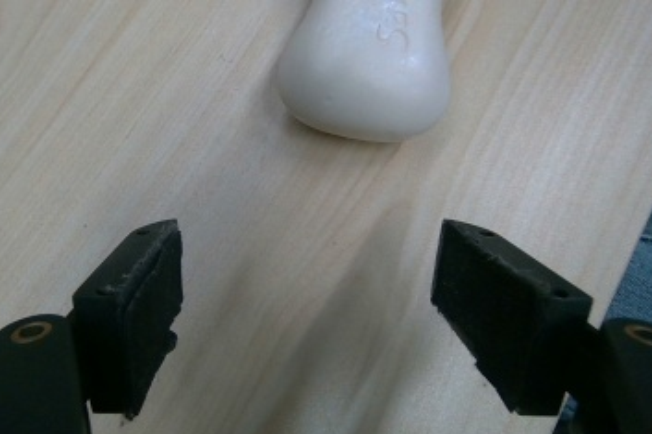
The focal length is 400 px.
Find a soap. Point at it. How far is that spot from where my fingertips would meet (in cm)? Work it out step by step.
Where the fingertips would meet: pixel (307, 248), depth ≈ 11.4 cm
Soap: pixel (366, 69), depth ≈ 11.0 cm
Forward = object depth − fingertip depth = 11.0 − 11.4 = -0.4 cm
Right of the fingertips ≈ 1.6 cm
Down from the fingertips ≈ -4.9 cm
Total distance = √(forward² + right² + down²) = √((-0.4)² + 1.6² + (-4.9)²) = 5.2 cm
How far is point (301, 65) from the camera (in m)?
0.115
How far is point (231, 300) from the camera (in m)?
0.131
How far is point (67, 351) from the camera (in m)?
0.061
